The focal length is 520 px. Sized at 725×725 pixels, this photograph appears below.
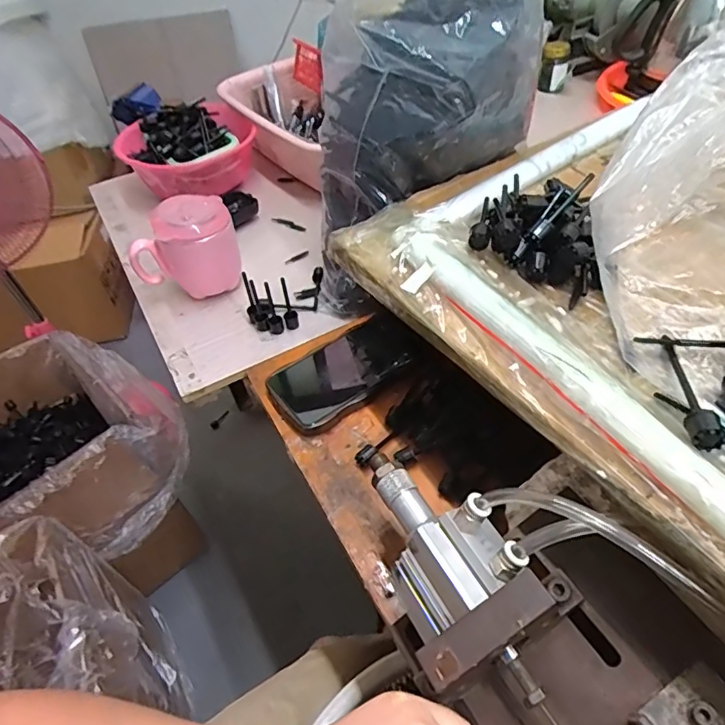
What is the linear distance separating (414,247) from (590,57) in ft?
2.439

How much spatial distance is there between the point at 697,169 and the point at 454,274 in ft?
0.477

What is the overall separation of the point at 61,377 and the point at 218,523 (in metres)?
0.441

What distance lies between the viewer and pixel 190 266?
0.558 meters

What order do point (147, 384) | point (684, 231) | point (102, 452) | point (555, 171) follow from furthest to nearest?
point (147, 384) → point (102, 452) → point (555, 171) → point (684, 231)

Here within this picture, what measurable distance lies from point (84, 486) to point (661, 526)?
774 mm

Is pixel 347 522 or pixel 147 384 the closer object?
pixel 347 522

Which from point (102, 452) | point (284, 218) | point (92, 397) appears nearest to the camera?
point (284, 218)

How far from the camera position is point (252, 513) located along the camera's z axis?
1155mm

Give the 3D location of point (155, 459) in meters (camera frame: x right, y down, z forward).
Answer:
(-0.346, 0.163, 0.870)

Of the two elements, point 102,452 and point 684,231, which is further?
point 102,452

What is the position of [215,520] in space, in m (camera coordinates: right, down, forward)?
(-0.324, 0.348, 1.147)

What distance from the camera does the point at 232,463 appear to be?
1.246 m

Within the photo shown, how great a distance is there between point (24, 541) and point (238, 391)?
766mm

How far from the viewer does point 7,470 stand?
34.49 inches

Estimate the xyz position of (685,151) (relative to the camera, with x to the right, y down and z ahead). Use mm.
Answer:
(179, -117, 289)

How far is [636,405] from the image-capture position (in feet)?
0.873

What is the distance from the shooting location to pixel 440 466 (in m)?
0.424

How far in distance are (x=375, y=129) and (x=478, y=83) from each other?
0.091m

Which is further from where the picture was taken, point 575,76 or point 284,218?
point 575,76

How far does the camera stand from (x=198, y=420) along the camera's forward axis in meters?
1.380

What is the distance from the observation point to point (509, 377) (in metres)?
0.305

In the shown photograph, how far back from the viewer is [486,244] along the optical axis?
36.8 centimetres
